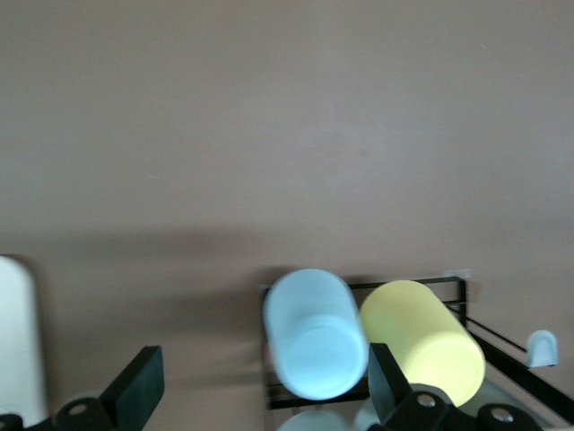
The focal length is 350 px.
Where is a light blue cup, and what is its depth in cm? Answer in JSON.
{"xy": [313, 331], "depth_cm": 22.0}
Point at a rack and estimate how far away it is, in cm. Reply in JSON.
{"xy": [454, 291], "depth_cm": 39.8}
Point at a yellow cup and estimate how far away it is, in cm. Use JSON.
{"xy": [421, 341], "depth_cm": 22.7}
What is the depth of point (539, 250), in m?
0.407
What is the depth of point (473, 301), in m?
0.403
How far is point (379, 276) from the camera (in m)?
0.388
